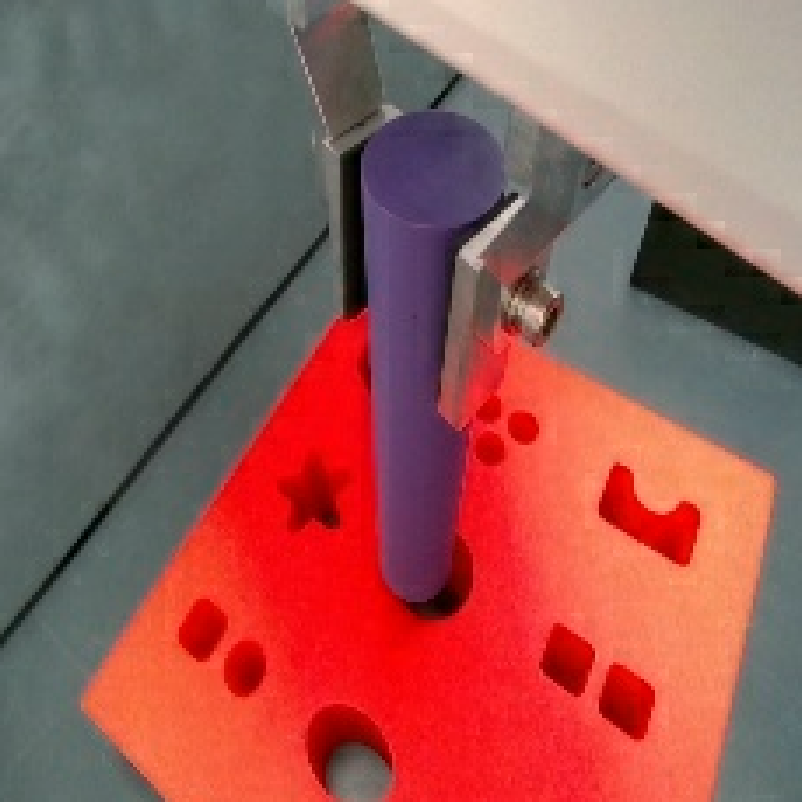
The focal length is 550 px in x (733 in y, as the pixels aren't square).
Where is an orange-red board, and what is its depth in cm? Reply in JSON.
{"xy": [569, 726], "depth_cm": 21.5}
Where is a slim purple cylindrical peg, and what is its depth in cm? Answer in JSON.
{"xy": [432, 180], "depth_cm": 12.5}
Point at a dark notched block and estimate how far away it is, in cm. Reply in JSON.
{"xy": [681, 264], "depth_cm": 35.3}
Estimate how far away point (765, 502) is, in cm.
25.0
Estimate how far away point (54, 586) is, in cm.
31.3
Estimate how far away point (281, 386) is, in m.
0.365
